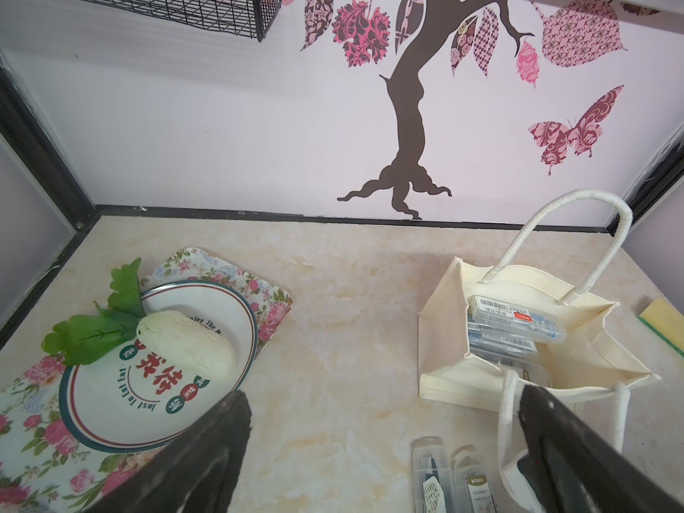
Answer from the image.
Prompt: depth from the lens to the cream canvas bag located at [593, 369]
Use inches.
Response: Close to 14.0 inches.

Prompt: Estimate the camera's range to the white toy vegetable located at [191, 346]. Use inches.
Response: Approximately 13.0 inches.

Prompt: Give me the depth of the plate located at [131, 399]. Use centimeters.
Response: 32.5 centimeters from the camera.

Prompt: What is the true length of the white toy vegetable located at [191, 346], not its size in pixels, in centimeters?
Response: It's about 12.4 centimeters long.

